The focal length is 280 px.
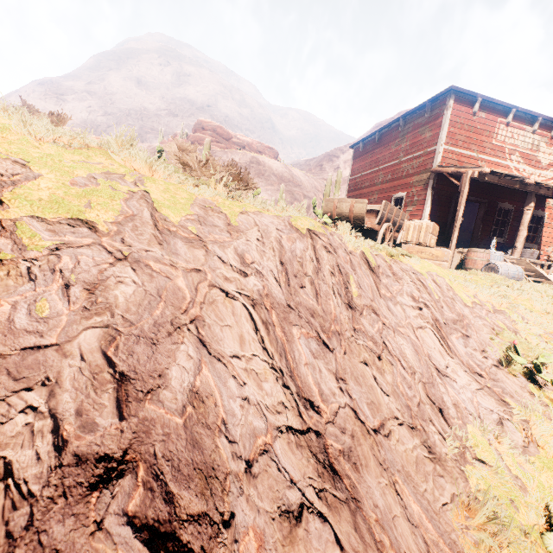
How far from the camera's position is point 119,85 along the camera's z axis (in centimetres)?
7488

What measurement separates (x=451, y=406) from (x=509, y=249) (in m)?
12.7

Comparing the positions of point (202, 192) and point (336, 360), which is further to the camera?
point (202, 192)

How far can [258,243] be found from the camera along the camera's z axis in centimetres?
292

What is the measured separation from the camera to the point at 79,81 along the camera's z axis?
243 ft

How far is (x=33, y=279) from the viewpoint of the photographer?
4.17 feet

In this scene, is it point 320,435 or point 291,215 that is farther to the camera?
point 291,215

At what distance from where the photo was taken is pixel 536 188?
1012 centimetres

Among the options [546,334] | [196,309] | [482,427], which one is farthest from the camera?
[546,334]

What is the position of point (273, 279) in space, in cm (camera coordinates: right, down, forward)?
(-3, 3, 264)

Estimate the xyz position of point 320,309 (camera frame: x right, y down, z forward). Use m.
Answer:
(0.46, 0.35, 2.88)

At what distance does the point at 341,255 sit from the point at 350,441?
2.36 m

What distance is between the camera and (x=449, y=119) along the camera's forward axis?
1117 centimetres

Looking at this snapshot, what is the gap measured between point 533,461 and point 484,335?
1980 mm

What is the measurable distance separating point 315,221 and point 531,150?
14262mm

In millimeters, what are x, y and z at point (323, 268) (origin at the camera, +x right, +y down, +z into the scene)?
(573, -100, 3365)

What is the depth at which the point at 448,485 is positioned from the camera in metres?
2.36

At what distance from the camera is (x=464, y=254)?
10.1 m

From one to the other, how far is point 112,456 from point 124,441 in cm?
6

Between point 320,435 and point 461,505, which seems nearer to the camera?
point 320,435

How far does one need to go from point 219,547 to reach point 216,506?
124 mm

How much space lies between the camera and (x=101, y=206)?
201cm

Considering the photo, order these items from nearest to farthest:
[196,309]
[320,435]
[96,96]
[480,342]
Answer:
1. [196,309]
2. [320,435]
3. [480,342]
4. [96,96]
